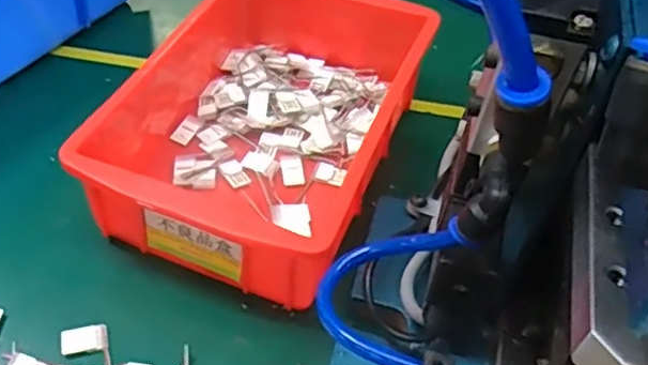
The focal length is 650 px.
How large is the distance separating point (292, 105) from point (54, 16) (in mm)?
162

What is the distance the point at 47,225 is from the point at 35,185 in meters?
0.030

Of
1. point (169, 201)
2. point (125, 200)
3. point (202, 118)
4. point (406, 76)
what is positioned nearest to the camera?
point (169, 201)

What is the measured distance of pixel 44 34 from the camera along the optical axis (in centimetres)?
40.0

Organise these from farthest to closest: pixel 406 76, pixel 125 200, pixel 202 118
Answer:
pixel 202 118 > pixel 406 76 > pixel 125 200

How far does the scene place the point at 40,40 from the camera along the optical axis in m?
0.400

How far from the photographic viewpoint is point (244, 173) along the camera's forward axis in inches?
14.10

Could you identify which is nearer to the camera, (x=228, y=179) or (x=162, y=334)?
(x=162, y=334)

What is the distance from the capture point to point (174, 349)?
0.288 m

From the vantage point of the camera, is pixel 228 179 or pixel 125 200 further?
pixel 228 179

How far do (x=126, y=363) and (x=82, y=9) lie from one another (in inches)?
9.62

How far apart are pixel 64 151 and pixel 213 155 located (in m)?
0.094

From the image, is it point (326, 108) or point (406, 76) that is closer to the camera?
point (406, 76)

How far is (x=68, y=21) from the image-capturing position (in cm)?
41.2

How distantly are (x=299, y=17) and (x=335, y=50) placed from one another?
0.101ft

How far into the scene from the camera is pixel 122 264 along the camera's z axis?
0.322 m

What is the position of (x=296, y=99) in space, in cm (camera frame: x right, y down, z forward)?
(-1.7, -5.0, 38.8)

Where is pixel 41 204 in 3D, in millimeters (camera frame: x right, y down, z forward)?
(-151, 12, 335)

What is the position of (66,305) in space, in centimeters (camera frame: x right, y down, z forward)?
(-12.3, 5.9, 30.2)

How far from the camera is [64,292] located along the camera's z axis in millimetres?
308

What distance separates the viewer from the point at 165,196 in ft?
0.907

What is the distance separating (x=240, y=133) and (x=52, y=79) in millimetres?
138

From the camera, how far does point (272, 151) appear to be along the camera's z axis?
1.213 ft
